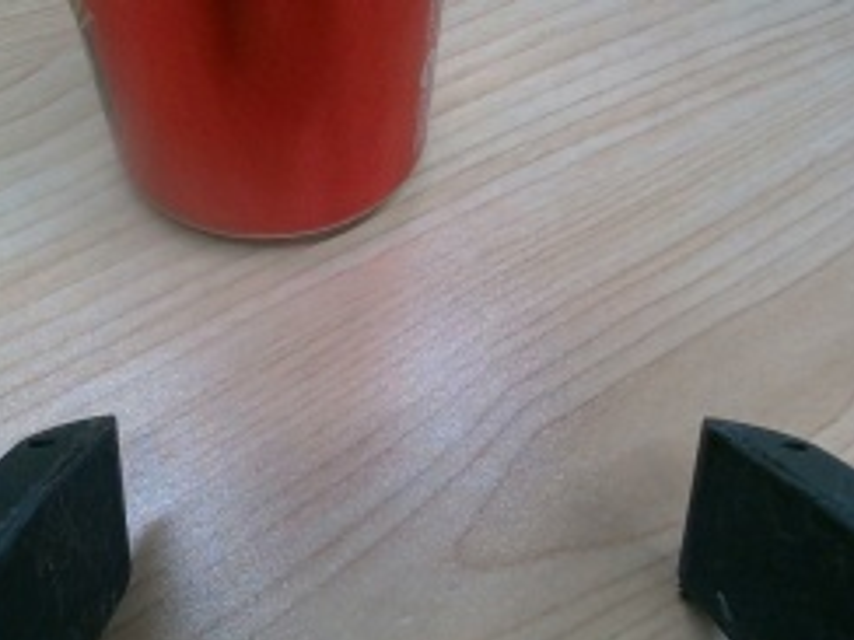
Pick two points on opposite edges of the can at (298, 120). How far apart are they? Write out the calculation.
True size ≈ 5.1 cm
Opposite edges: (110, 120), (425, 120)
Size in pixels = 425 - 110 = 315 px
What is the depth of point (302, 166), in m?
0.118
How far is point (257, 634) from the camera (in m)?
0.100
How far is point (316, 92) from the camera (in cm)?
10.9
